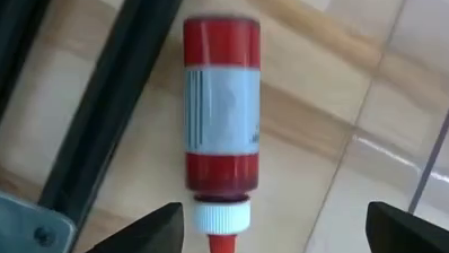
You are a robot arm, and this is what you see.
Up or down in image to aim the jaws at the small red bottle at (218, 114) = up
the small red bottle at (218, 114) L/R of the fingertips = left
axial distance tip to the small red bottle at (218, 114) = 5.5 centimetres
